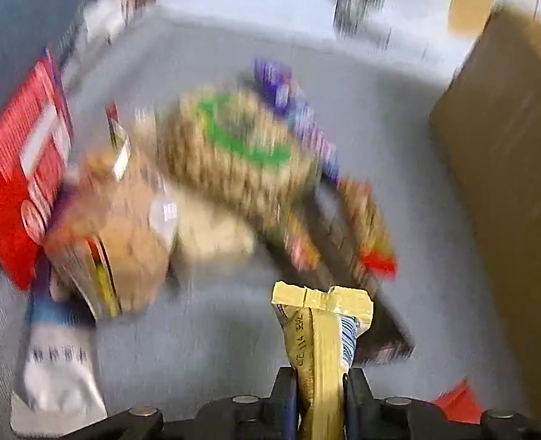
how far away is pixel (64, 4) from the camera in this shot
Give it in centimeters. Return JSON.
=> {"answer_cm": 27.7}
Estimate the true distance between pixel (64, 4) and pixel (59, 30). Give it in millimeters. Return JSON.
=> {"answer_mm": 19}
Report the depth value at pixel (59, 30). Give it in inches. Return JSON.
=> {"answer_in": 11.0}
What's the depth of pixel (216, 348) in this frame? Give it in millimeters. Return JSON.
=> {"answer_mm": 213}
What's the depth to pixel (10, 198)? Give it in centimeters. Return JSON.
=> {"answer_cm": 18.9}
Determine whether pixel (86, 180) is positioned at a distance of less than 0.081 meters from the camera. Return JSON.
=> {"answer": false}
